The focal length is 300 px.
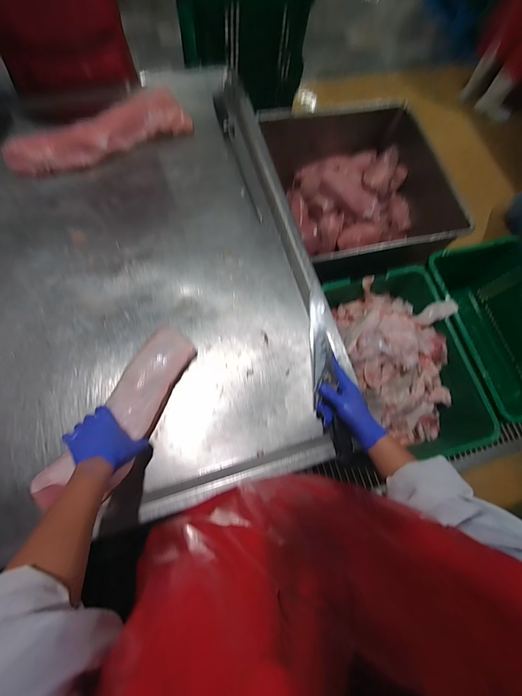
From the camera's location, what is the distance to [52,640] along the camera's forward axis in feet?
0.779

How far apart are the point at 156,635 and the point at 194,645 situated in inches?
1.32

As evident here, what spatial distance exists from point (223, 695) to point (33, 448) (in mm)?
626

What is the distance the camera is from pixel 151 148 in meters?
0.850

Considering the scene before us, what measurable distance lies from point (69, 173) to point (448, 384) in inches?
47.96

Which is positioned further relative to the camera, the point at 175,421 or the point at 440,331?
the point at 440,331

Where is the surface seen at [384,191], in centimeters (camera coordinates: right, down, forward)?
(53.1, -67.2, 129.1)

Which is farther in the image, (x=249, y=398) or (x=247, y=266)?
(x=247, y=266)

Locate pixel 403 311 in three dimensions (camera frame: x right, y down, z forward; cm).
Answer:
(44.3, -11.5, 93.6)

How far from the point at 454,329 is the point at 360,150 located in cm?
104.1

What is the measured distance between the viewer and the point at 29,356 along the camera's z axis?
26.08 inches

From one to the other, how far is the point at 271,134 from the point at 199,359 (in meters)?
1.139

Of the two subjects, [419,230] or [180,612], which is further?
[419,230]

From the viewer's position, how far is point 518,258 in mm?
1017

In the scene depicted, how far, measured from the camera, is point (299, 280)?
28.90 inches

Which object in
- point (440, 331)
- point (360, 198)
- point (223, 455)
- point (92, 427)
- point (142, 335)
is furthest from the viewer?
point (360, 198)

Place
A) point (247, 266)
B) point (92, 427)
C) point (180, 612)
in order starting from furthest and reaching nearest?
point (247, 266), point (92, 427), point (180, 612)

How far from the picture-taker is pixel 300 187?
1.415 metres

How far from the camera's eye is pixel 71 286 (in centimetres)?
71.3

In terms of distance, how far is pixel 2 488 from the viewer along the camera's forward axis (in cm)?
58.4

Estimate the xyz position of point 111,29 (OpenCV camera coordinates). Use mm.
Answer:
(-392, -832, 784)

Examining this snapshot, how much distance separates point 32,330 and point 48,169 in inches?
17.32

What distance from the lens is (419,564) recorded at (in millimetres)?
227
